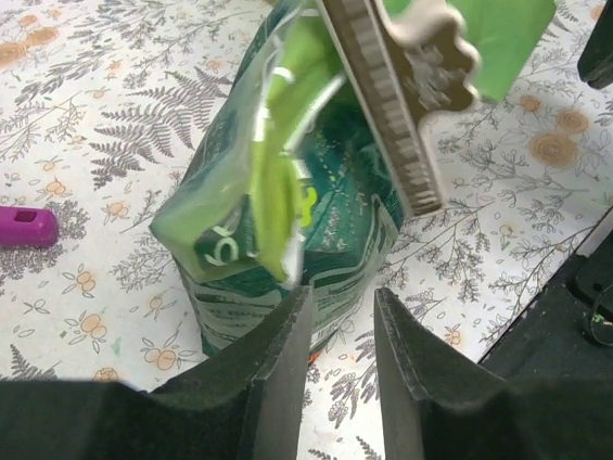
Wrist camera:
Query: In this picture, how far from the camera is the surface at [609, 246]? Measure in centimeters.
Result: Approx. 30.6 centimeters
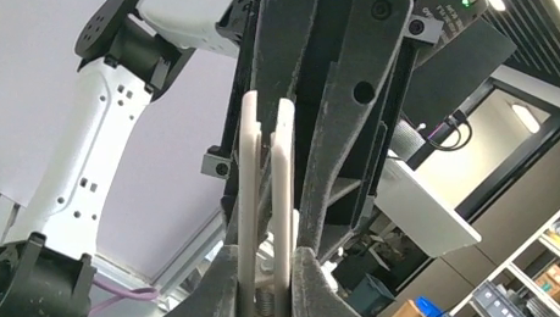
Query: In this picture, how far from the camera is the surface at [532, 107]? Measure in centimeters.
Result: Approx. 444.8 centimeters
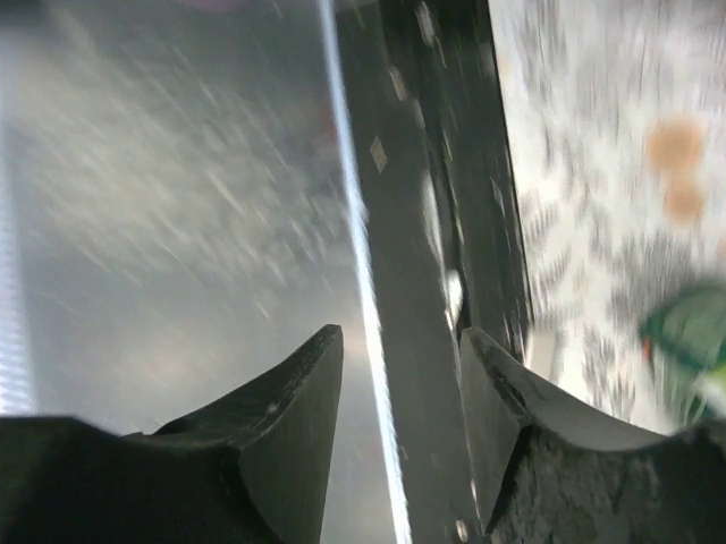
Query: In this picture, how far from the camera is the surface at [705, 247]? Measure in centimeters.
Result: Approx. 32.8 centimeters
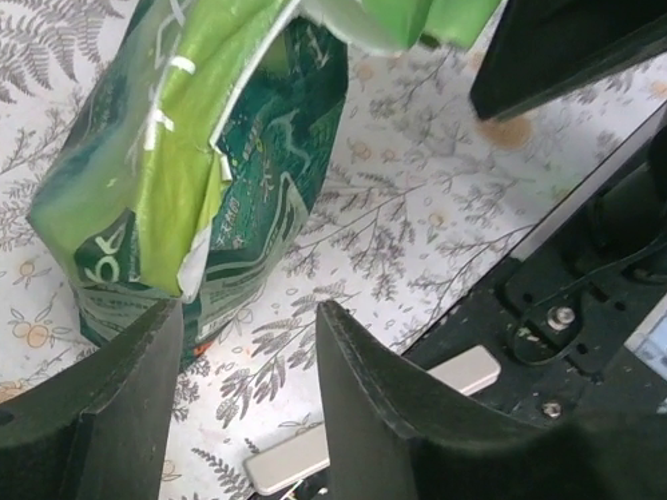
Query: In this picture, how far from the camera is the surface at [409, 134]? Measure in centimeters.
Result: Approx. 40.5 centimeters
